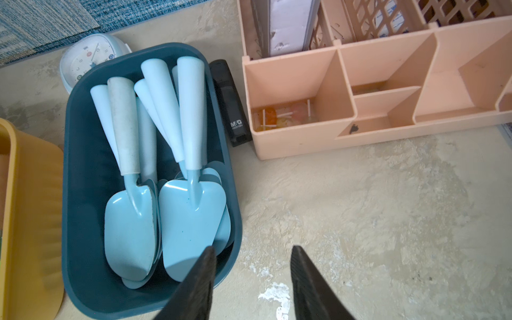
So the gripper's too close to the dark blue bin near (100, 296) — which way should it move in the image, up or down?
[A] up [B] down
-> [A]
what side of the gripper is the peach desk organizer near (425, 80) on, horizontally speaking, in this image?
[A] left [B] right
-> [B]
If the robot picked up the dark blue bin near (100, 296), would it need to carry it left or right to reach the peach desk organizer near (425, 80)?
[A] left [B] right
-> [B]
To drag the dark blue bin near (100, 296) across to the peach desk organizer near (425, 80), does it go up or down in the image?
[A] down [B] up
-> [B]
